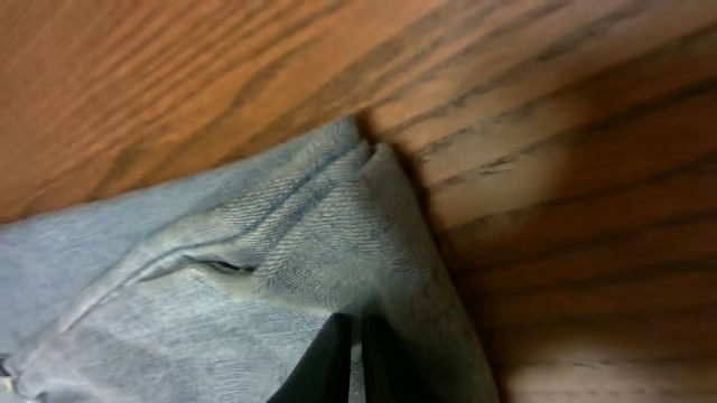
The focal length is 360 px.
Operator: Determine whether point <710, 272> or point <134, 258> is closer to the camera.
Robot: point <710, 272>
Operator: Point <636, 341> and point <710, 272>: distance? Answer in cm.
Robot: 2
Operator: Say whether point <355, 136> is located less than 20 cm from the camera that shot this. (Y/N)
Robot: Y.
